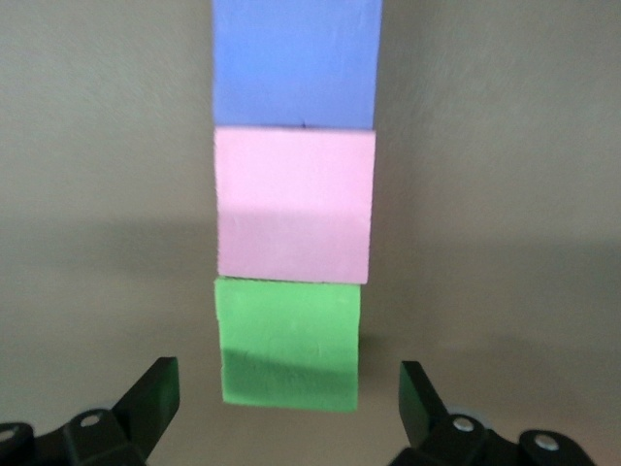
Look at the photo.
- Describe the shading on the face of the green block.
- A darker shadow covers its lower part.
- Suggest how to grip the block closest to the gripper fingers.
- by its left and right sides
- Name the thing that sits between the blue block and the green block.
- the pink block
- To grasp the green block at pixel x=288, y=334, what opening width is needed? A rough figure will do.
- Just about 6 cm.
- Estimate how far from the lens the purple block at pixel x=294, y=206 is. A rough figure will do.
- I'd say 14 cm.
